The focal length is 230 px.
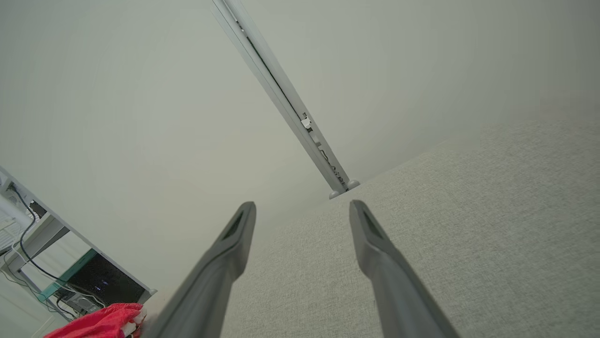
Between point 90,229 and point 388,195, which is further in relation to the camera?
point 90,229

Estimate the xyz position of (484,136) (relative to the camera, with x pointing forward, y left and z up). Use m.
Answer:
(0.352, -0.290, 0.081)

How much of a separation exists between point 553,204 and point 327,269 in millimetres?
241

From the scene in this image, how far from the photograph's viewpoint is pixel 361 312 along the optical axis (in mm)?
228

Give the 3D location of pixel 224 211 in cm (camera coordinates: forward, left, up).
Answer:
(83.5, 27.3, -8.7)

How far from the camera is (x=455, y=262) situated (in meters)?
0.216

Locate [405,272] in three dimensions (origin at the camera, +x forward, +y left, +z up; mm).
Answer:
(71, -33, -26)

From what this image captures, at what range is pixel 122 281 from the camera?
5.261 feet

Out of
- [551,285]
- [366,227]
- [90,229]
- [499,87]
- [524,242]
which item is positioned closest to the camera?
[366,227]

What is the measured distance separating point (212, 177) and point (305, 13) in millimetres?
550

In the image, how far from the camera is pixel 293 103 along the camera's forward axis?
2.184 feet

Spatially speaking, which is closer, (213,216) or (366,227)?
(366,227)

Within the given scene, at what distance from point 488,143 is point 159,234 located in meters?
1.038

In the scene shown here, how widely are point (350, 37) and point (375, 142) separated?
11.21 inches

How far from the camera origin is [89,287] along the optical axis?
143.4cm

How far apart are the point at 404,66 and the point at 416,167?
356mm

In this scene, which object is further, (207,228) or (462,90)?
(207,228)

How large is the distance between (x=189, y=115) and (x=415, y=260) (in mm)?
709

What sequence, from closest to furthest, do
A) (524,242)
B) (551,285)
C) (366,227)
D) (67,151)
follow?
(366,227) → (551,285) → (524,242) → (67,151)

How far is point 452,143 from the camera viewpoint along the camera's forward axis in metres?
0.394

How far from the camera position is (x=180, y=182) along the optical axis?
2.612ft

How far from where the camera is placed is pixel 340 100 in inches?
25.52

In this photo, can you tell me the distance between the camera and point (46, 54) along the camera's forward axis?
639mm
